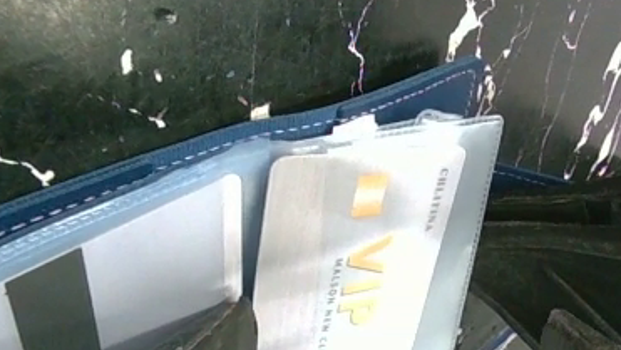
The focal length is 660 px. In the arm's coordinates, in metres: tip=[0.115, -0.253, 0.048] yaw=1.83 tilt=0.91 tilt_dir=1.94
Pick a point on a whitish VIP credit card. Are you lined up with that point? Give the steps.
Whitish VIP credit card: at (364, 277)
Where the gripper would land if lowered vertically: (324, 274)
Offset right in the picture: about 0.010 m
Offset up in the picture: about -0.008 m
Picture right, in the arm's axes = (cos(yaw), sin(yaw)) = (cos(1.83), sin(1.83)) = (-0.256, 0.967)
Picture up, in the arm's axes = (-sin(yaw), cos(yaw)) = (-0.967, -0.256)
Move = offset right * picture right + offset up * picture up = 0.010 * (-0.256, 0.967) + (-0.008) * (-0.967, -0.256) = (0.005, 0.012) m
Target = tip + move = (0.115, -0.253) + (0.005, 0.012) = (0.120, -0.241) m
Length of the move = sqrt(0.005^2 + 0.012^2) = 0.013 m
Lined up (within 0.02 m)? 0.013 < 0.02, so yes
